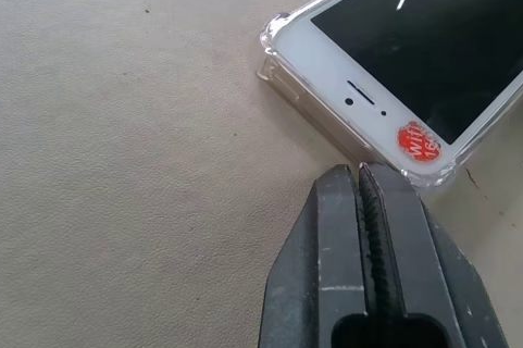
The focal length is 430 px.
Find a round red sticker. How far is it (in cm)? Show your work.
Location: (419, 143)
Opposite edges: (400, 128), (434, 161)
Size in the image = √((434 − 400)² + (161 − 128)²) = 47 px
Physical size ≈ 1.2 cm
Depth = focal length × physical size / size in the image = 430 × 1.2 / 47 = 11.0 cm
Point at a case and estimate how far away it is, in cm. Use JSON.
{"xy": [447, 176], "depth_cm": 10.9}
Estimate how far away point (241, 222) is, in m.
0.096
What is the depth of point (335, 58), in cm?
11.6
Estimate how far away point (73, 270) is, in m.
0.084
